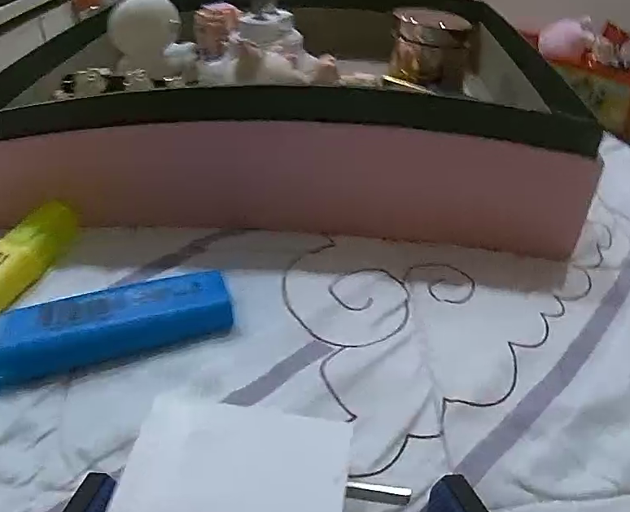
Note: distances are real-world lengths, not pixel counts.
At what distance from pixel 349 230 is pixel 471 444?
93 millimetres

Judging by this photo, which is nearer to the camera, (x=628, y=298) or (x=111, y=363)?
(x=111, y=363)

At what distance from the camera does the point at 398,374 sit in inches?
5.46

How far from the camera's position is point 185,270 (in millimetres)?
175

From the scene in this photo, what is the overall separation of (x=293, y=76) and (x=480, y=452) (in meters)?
0.162

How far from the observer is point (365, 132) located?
0.164 meters

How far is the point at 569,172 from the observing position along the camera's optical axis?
0.161m

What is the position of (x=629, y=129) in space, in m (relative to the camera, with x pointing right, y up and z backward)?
(0.759, 0.343, -1.024)

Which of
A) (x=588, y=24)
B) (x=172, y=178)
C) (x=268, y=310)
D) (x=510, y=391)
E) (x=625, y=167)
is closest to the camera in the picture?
(x=510, y=391)

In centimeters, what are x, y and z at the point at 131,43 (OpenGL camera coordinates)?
(-10.7, 13.5, -27.4)

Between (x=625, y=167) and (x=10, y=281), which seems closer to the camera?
(x=10, y=281)

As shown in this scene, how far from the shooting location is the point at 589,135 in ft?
0.499

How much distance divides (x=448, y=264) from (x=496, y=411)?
0.062 meters

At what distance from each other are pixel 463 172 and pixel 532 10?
1223mm

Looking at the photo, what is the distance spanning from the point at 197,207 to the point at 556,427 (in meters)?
0.146

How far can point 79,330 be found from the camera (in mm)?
138

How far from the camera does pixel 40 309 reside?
0.143 m

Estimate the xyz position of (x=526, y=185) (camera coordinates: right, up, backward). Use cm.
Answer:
(7.4, 2.7, -16.7)

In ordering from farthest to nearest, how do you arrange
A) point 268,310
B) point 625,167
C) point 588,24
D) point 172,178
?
point 588,24, point 625,167, point 172,178, point 268,310

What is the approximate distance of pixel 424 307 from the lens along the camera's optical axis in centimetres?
16.0

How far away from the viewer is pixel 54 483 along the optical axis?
110mm

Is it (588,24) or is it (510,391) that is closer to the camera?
(510,391)

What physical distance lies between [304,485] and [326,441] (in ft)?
0.040
